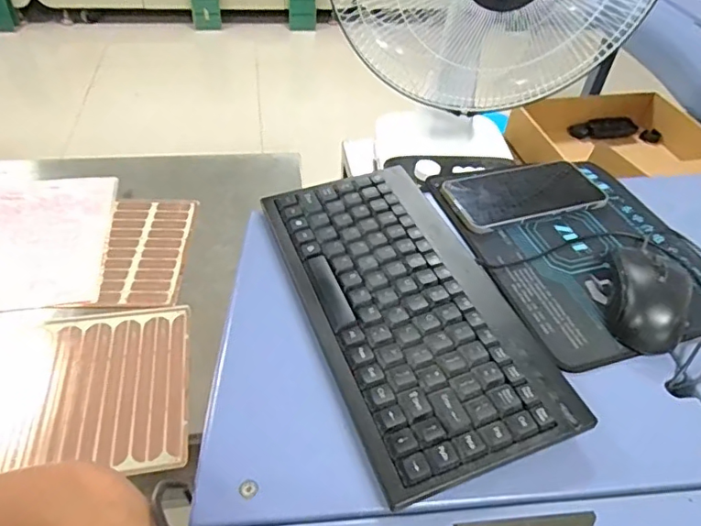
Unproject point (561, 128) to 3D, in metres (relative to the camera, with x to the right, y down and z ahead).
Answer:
(0.482, -0.307, 1.184)

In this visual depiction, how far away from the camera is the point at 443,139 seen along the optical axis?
100.4 cm

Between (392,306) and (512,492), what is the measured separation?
0.149 m

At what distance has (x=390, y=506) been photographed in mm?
303

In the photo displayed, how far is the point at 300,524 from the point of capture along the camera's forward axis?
30.2 centimetres

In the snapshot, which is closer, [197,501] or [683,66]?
[197,501]

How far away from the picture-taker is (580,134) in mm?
1207

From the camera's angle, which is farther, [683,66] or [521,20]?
[683,66]

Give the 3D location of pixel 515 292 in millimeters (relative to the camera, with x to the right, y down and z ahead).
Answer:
(141, 25, 441)

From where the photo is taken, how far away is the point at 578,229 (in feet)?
1.652

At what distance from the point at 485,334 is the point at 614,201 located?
26.5 cm

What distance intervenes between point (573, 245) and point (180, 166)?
769 millimetres

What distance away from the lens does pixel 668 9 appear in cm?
135.1

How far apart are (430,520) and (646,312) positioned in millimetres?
240

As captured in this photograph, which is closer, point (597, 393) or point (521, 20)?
point (597, 393)

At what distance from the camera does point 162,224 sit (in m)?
0.903

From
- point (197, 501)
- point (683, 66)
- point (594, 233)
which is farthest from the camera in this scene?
point (683, 66)

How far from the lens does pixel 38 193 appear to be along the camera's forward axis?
35.47 inches

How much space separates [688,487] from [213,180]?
0.880 m

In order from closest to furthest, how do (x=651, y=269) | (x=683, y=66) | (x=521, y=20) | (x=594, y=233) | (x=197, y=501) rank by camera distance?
(x=197, y=501) → (x=651, y=269) → (x=594, y=233) → (x=521, y=20) → (x=683, y=66)

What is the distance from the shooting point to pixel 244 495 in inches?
12.28

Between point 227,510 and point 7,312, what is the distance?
0.599 metres

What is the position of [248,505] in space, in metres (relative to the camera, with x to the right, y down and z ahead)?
(-0.061, 0.144, 0.309)
